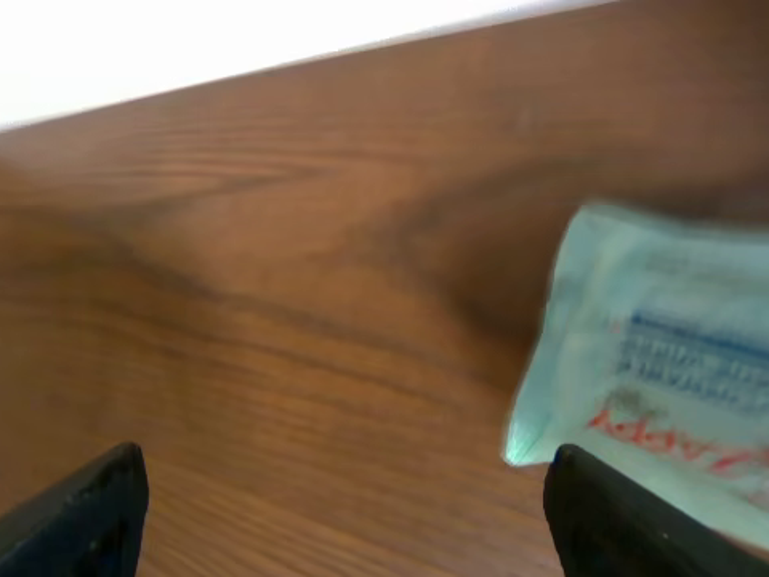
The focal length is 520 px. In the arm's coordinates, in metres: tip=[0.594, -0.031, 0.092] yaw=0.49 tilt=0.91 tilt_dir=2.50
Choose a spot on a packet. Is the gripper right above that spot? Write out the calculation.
Packet: pixel (688, 377)
Spot straight below the gripper: (471, 475)
Offset right in the image ≈ 0.065 m
Offset up in the image ≈ 0.026 m
Image right, in the arm's axes = (cos(yaw), sin(yaw)) = (cos(0.49), sin(0.49)) = (0.882, 0.471)
Image up, in the arm's axes = (-sin(yaw), cos(yaw)) = (-0.471, 0.882)
Move = offset right × image right + offset up × image up = 0.065 × (0.882, 0.471) + 0.026 × (-0.471, 0.882) = (0.045, 0.054) m
Target = tip + move = (0.594, -0.031) + (0.045, 0.054) = (0.639, 0.023) m
Distance to move = √(0.045² + 0.054²) = 0.070 m
Lined up (within 0.02 m)? 0.070 ≥ 0.02, so no
